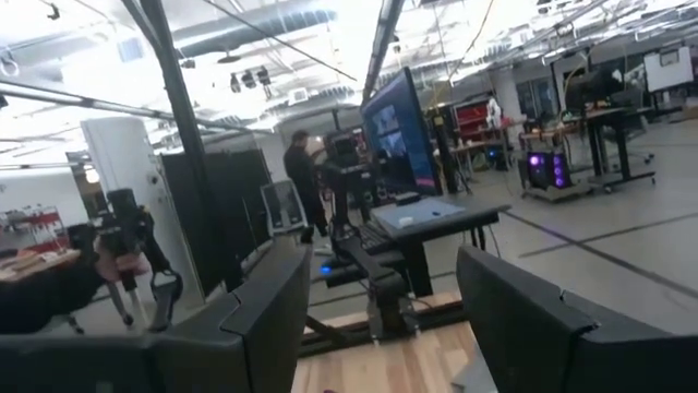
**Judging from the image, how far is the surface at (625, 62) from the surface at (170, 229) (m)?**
It comes to 6.30 m.

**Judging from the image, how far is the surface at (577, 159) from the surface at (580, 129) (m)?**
It comes to 0.49 m.

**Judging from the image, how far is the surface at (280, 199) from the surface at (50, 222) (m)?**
It comes to 2.41 m.

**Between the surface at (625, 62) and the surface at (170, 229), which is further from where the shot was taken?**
That would be the surface at (625, 62).

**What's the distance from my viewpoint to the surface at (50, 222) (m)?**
I'd estimate 3.58 m.

